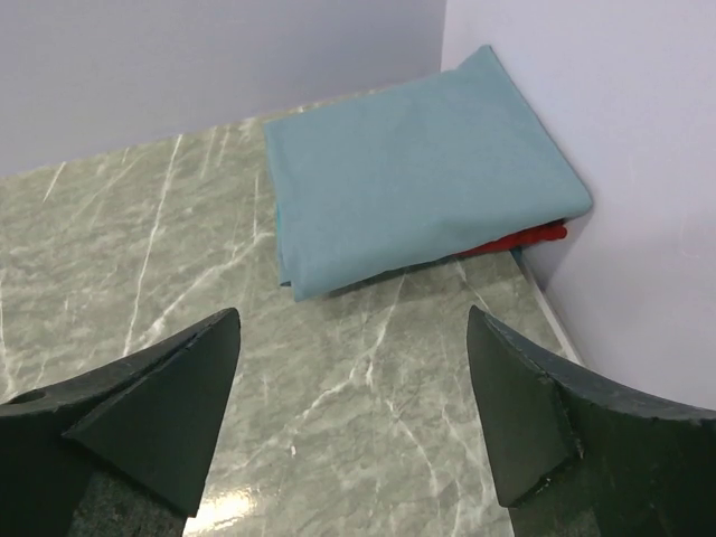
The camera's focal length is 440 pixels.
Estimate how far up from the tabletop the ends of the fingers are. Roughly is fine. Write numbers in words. twenty-six centimetres
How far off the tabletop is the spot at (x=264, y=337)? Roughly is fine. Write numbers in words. zero centimetres
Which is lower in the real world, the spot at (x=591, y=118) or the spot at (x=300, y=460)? the spot at (x=300, y=460)
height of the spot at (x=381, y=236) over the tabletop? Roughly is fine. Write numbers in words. nine centimetres
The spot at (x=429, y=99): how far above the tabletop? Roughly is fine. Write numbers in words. nine centimetres
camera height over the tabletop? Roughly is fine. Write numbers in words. forty centimetres
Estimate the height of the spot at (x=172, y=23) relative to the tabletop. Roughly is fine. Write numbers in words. thirteen centimetres
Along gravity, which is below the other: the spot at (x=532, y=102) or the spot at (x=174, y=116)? the spot at (x=174, y=116)
